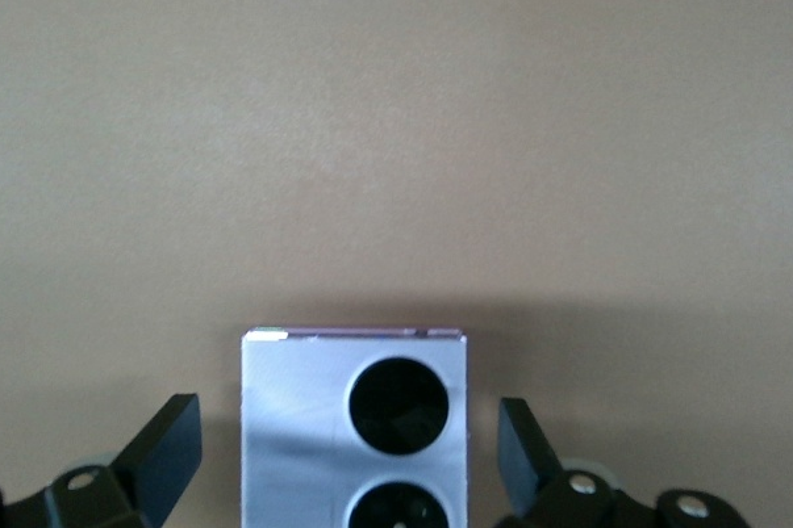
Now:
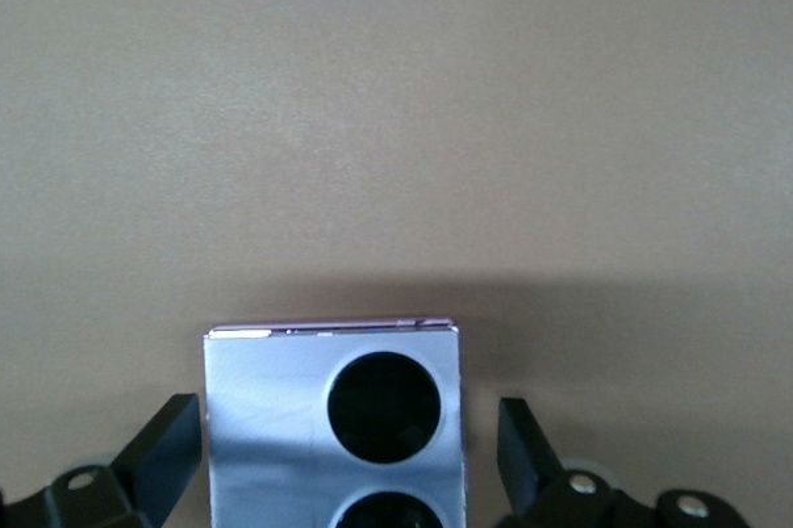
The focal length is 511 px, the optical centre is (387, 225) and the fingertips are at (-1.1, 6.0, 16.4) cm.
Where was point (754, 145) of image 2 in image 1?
[734, 185]
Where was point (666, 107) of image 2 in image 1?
[657, 149]
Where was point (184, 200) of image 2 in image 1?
[227, 215]
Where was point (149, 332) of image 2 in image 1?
[190, 332]
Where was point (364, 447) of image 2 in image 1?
[379, 441]
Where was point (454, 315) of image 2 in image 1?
[463, 327]
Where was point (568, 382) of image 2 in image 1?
[566, 388]
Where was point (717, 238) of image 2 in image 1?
[699, 267]
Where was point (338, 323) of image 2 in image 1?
[361, 330]
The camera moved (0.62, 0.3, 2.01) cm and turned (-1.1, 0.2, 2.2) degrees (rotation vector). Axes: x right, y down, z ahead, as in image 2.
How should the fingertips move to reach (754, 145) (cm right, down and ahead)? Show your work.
In image 1: (734, 185)
Lens distortion: small
Corrected for the turn = (734, 185) rotated by (1.1, -0.2, -2.2) degrees = (730, 162)
Shift in x = 730 - 754 = -24 px
Pixels from centre = 730 - 387 = 343 px
Depth = (focal length * move right - pixels from centre * move ahead) / shift = (511 * 0.62 - 343 * 2.01) / (-24) = (316.82 - 689.43) / (-24) = -372.61 / (-24) = 15.5 cm
Right of the camera ≈ 11.3 cm
Down from the camera ≈ -2.5 cm
From the fingertips = (right, down, depth) - fingertips = (11.3, -2.5, 15.5) - (-1.1, 6.0, 16.4) = (12.4, -8.5, -0.9) cm
Would closing now pinch that exact spot? no
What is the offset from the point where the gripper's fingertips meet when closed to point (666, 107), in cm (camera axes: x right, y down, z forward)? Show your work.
In image 1: (657, 149)
Lens distortion: small
Corrected for the turn = (657, 149) rotated by (1.1, -0.2, -2.2) degrees = (652, 129)
Shift in y = 129 - 107 = 22 px
Pixels from centre = 129 - 225 = -96 px
Depth = (focal length * move down - pixels from centre * move ahead) / shift = (511 * 0.3 - (-96) * 2.01) / 22 = (153.3 - (-192.96)) / 22 = 346.26 / 22 = 15.7 cm
Right of the camera = (x - centre x) * depth / focal length = (666 - 387) * 15.7 / 511 = 8.6 cm
Down from the camera = (y - centre y) * depth / focal length = (107 - 225) * 15.7 / 511 = -3.6 cm
From the fingertips = (right, down, depth) - fingertips = (8.6, -3.6, 15.7) - (-1.1, 6.0, 16.4) = (9.7, -9.6, -0.7) cm
Would closing now pinch that exact spot? no
